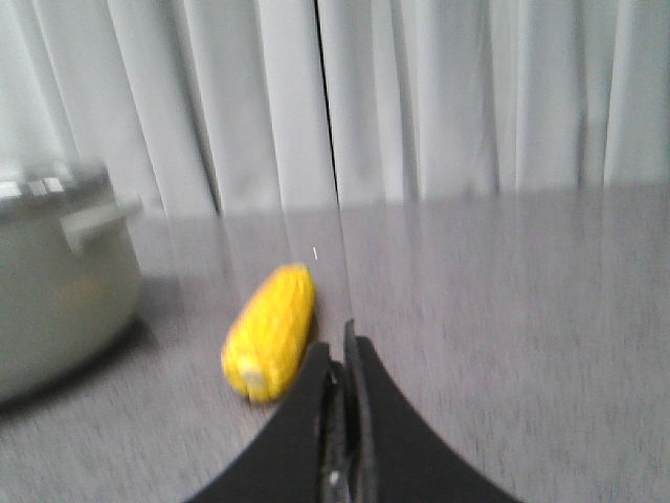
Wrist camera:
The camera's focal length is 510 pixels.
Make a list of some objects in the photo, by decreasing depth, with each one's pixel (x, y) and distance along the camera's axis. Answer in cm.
white curtain: [191, 107], 79.0 cm
gray metal pot: [70, 275], 38.8 cm
yellow toy vegetable: [263, 350], 34.5 cm

